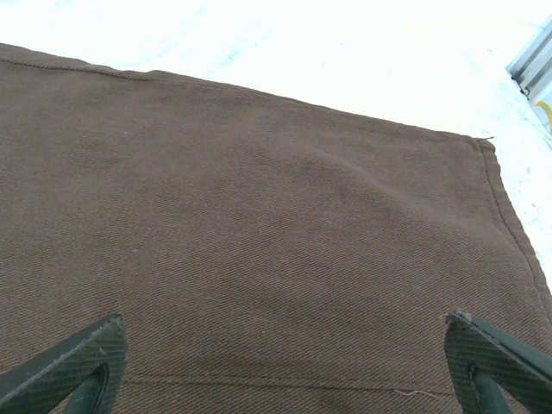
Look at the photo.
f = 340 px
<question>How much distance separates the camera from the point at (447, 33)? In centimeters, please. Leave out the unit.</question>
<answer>42.0</answer>
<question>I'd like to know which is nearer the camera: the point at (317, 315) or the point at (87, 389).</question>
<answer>point at (87, 389)</answer>
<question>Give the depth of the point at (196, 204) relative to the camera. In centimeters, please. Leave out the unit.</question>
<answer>19.2</answer>
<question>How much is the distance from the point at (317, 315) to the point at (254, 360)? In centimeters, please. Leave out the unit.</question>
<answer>3.8</answer>
